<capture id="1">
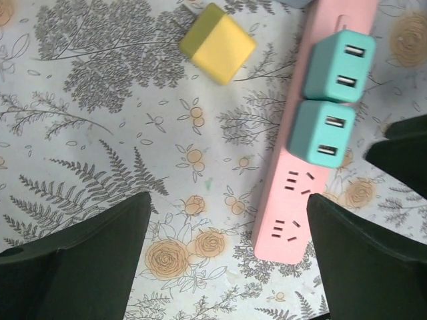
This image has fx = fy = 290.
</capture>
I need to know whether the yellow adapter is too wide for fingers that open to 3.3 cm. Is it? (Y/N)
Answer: Y
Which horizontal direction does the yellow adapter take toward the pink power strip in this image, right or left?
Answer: right
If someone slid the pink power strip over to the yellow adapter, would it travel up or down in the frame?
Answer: up
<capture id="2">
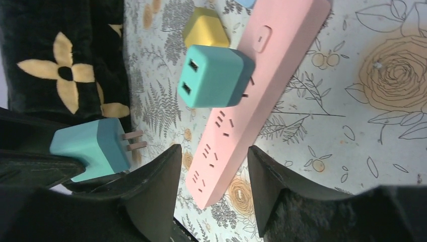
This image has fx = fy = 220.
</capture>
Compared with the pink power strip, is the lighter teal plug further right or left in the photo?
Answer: left
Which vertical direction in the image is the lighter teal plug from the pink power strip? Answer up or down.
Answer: down
